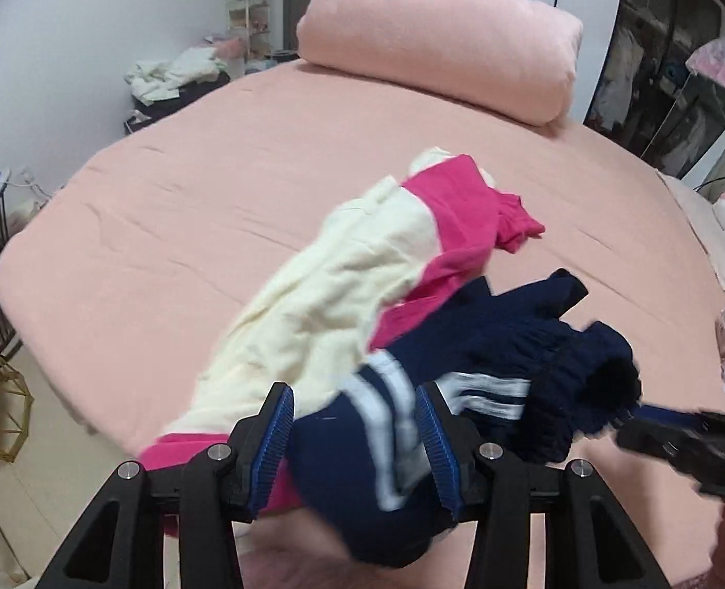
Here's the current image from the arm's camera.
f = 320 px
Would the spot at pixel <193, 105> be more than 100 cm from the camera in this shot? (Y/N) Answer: N
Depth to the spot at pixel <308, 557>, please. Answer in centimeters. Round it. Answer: Maybe 14 cm.
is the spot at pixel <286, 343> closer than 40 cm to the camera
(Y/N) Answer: Y
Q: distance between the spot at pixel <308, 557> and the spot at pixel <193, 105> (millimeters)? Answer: About 818 mm, straight-line.
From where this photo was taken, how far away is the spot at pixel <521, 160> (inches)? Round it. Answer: Depth: 20 in.
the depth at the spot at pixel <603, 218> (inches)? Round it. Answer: The camera is 17 in from the spot at pixel <603, 218>.
